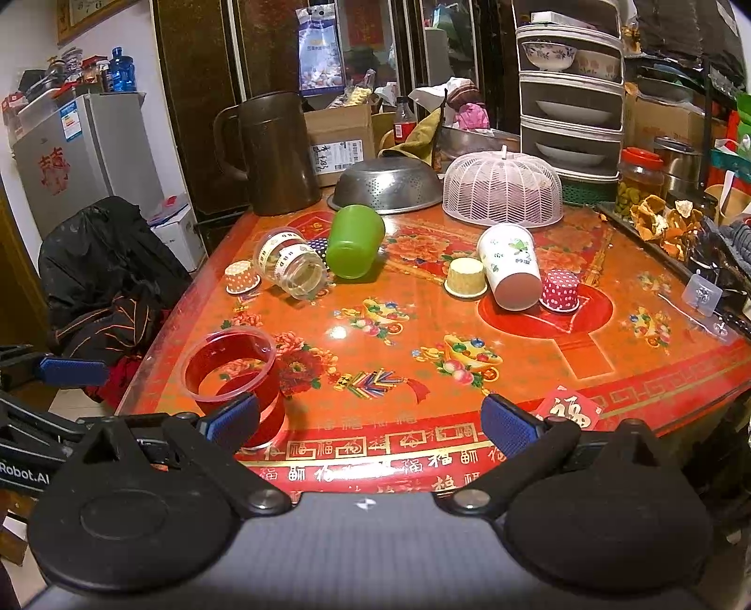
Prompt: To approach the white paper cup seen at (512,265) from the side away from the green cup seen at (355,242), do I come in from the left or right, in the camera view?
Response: right

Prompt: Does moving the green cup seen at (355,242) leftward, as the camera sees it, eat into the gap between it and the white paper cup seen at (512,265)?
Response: no

